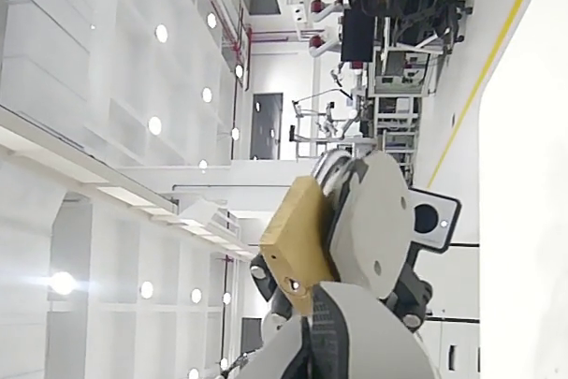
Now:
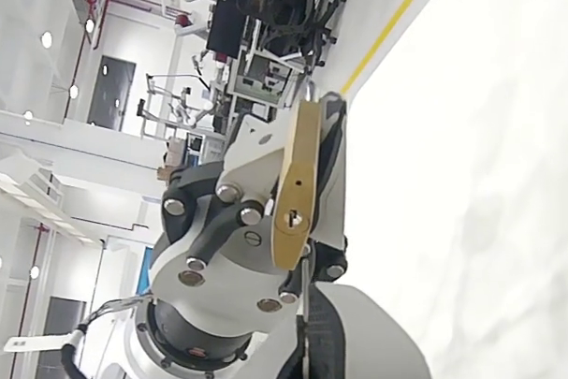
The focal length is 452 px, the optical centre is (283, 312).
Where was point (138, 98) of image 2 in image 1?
[289, 125]
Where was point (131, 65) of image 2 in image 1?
[279, 96]
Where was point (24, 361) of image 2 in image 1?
[229, 378]
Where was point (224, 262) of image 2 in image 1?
hidden
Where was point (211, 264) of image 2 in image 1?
hidden
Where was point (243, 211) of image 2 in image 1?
hidden
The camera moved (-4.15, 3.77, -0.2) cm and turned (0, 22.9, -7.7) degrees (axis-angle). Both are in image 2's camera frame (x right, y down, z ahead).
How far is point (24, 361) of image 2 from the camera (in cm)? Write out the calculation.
Match in image 1: (229, 378)
Lens distortion: too large to triangulate
Depth ≈ 551.3 cm
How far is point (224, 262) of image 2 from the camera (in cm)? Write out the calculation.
Match in image 1: hidden, so can't triangulate
Depth ≈ 19.8 cm
